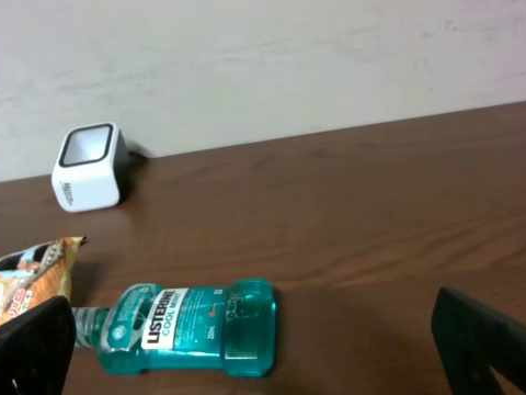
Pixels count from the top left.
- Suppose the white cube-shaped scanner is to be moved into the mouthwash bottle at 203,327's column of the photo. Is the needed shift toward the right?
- yes
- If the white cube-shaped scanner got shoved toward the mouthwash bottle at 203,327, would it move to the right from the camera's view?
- yes
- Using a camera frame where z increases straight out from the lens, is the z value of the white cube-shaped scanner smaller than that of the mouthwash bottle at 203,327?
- no
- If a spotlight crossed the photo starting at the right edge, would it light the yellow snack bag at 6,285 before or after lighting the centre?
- after
